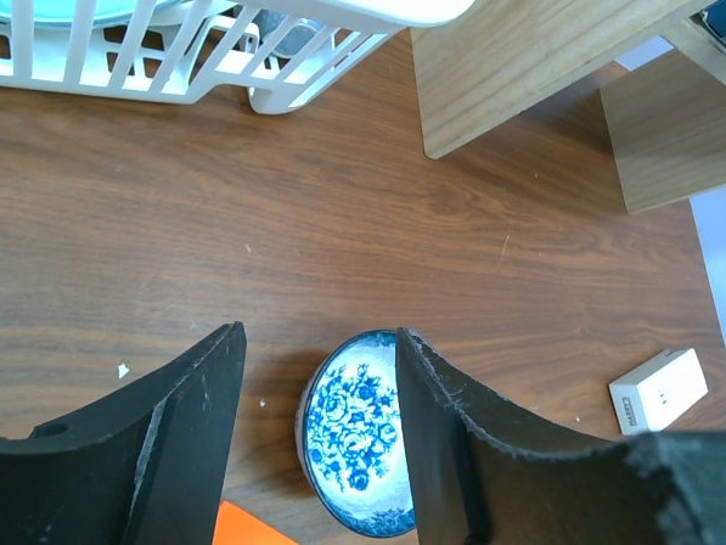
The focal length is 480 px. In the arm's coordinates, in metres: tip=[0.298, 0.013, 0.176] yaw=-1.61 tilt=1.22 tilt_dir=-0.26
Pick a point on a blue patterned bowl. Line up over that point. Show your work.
Blue patterned bowl: pixel (349, 423)
Where the gripper would land: (181, 372)
Gap right in the picture ≈ 0.115 m
Gap up in the picture ≈ -0.031 m
Picture right, in the arm's axes = (cos(yaw), sin(yaw)) = (cos(-1.61), sin(-1.61)) = (-0.039, -0.999)
Picture up, in the arm's axes = (-sin(yaw), cos(yaw)) = (0.999, -0.039)
Move = gap right × picture right + gap up × picture up = 0.115 × (-0.039, -0.999) + (-0.031) × (0.999, -0.039) = (-0.035, -0.114) m
Goal = tip + move = (0.298, 0.013) + (-0.035, -0.114) = (0.263, -0.101) m
Length of the move = √((-0.035)² + (-0.114)²) = 0.119 m
Lined up before the move (within 0.02 m)? 0.119 ≥ 0.02, so no
